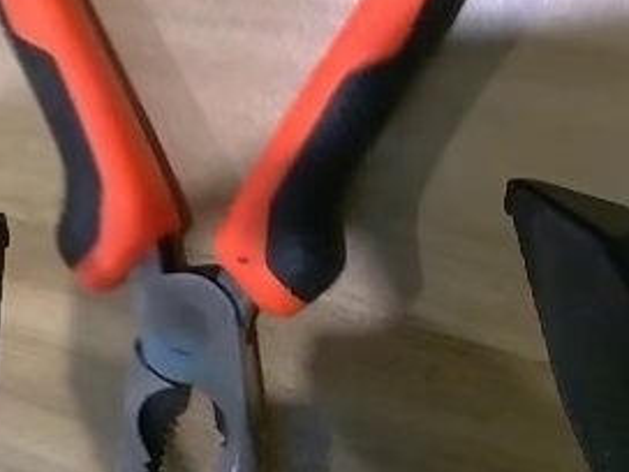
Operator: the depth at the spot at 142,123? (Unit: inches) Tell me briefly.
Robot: The spot at 142,123 sits 6.2 inches from the camera.
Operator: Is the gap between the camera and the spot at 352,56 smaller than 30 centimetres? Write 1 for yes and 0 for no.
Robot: 1
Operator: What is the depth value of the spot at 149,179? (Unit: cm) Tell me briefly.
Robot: Measured from the camera, the spot at 149,179 is 15.0 centimetres away.
